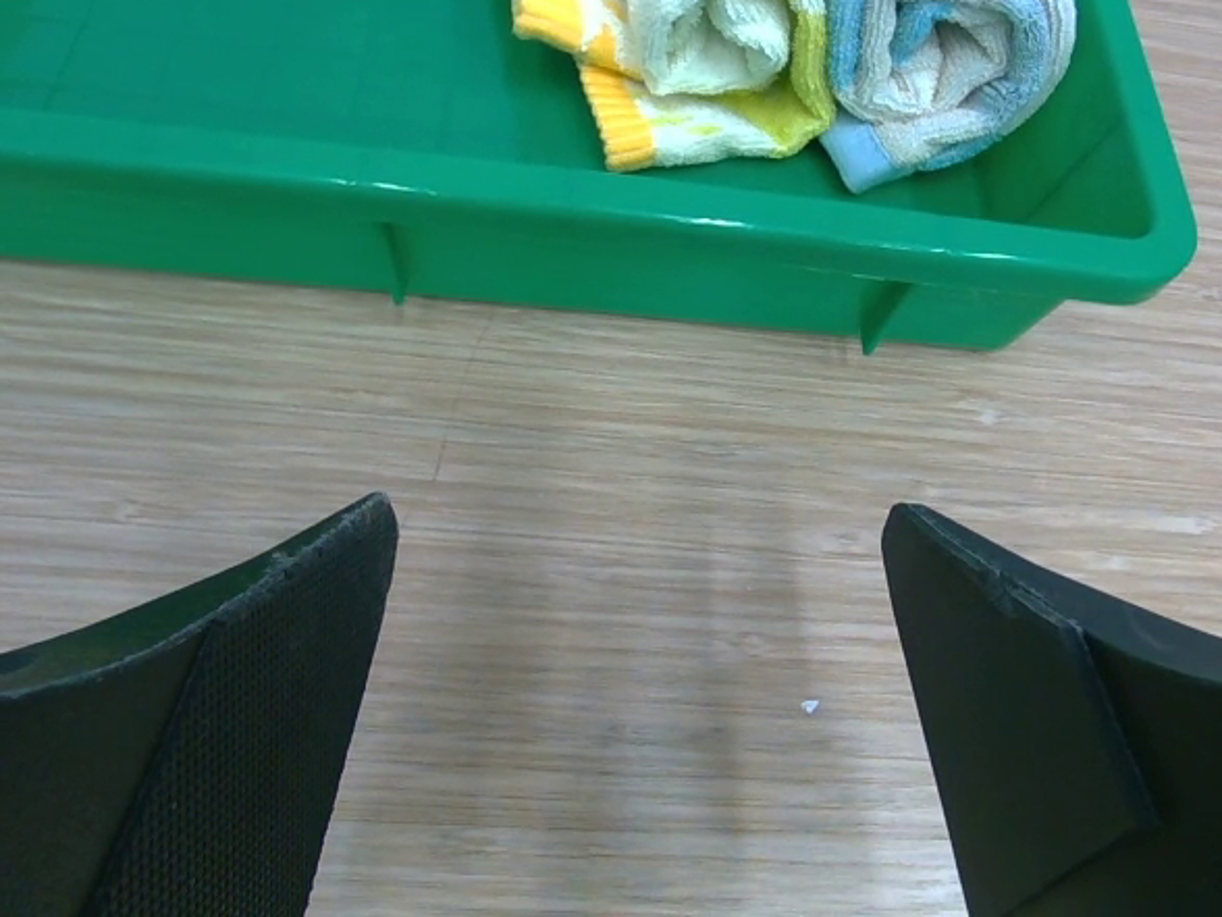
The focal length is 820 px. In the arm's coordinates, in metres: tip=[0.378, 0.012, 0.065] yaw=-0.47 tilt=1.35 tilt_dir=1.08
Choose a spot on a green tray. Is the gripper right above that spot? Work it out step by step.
Green tray: at (283, 100)
Going straight down, the gripper lands at: (628, 596)
Gap right in the image ≈ -0.106 m
Gap up in the image ≈ 0.140 m
Image right, in the arm's axes = (cos(yaw), sin(yaw)) = (cos(-0.47), sin(-0.47)) = (0.892, -0.453)
Image up, in the arm's axes = (-sin(yaw), cos(yaw)) = (0.453, 0.892)
Move = gap right * image right + gap up * image up = -0.106 * (0.892, -0.453) + 0.140 * (0.453, 0.892) = (-0.031, 0.173) m
Target = tip + move = (0.378, 0.012) + (-0.031, 0.173) = (0.347, 0.185) m
Length of the move = sqrt((-0.031)^2 + 0.173^2) = 0.176 m
Lined up (within 0.02 m)? 0.176 >= 0.02, so no
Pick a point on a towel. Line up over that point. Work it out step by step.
Towel: at (948, 11)
Going straight down, the gripper lands at: (628, 596)
Gap right in the image ≈ 0.074 m
Gap up in the image ≈ 0.136 m
Image right, in the arm's axes = (cos(yaw), sin(yaw)) = (cos(-0.47), sin(-0.47)) = (0.892, -0.453)
Image up, in the arm's axes = (-sin(yaw), cos(yaw)) = (0.453, 0.892)
Move = gap right * image right + gap up * image up = 0.074 * (0.892, -0.453) + 0.136 * (0.453, 0.892) = (0.128, 0.088) m
Target = tip + move = (0.378, 0.012) + (0.128, 0.088) = (0.506, 0.100) m
Length of the move = sqrt(0.128^2 + 0.088^2) = 0.155 m
Lined up to begin with (within 0.02 m)? 0.155 >= 0.02, so no
